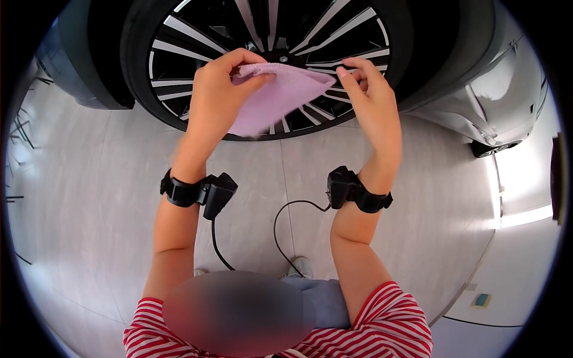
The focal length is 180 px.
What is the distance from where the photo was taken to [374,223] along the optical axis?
276 millimetres

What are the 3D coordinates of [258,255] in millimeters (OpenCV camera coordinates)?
(-93, 258, 579)

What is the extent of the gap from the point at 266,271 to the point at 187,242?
0.403m

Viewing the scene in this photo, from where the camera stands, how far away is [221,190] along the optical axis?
0.707 feet

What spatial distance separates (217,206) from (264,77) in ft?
0.578

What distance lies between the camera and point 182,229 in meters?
0.235

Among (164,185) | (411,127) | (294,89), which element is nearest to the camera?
(164,185)

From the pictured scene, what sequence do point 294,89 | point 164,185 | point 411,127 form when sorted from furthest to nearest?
1. point 411,127
2. point 294,89
3. point 164,185

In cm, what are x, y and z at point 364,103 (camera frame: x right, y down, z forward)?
(8.7, -8.4, 17.8)

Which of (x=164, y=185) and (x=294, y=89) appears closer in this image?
(x=164, y=185)

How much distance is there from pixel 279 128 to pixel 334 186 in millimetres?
406

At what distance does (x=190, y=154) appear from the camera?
0.580 ft

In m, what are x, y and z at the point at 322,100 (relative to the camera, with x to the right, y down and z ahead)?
(0.106, -0.231, 0.499)

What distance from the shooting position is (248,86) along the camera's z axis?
0.183 metres

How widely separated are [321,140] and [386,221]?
508mm

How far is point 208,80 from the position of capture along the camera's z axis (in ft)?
0.494

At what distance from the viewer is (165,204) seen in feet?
0.711

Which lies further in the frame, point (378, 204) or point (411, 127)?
point (411, 127)

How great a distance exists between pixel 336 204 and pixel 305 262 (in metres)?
0.399

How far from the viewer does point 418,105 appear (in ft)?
1.434

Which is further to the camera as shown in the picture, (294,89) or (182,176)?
(294,89)

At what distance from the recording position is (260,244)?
590 mm

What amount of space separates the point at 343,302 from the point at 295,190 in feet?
1.565
